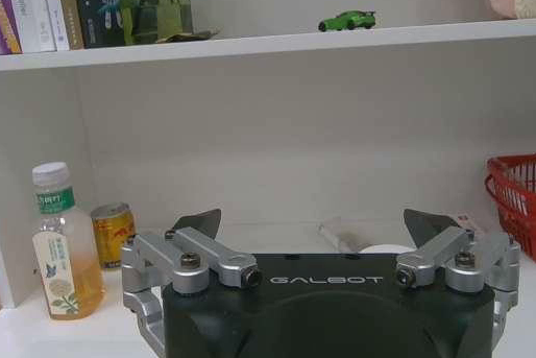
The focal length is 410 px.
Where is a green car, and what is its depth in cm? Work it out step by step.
Location: (351, 19)
Opposite edges: (321, 22), (375, 18)
Size in the image = √((375 - 321)² + (22 - 18)²) = 54 px
Actual size ≈ 7.3 cm
Depth = focal length × actual size / size in the image = 410 × 7.3 / 54 = 55.4 cm
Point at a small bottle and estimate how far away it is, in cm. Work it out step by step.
Location: (65, 245)
Opposite edges: (49, 163), (78, 319)
Size in the image = √((78 - 49)² + (319 - 163)²) = 159 px
Actual size ≈ 20.9 cm
Depth = focal length × actual size / size in the image = 410 × 20.9 / 159 = 53.9 cm
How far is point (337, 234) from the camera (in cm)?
69.8
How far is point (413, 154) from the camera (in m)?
0.728
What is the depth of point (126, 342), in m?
0.488
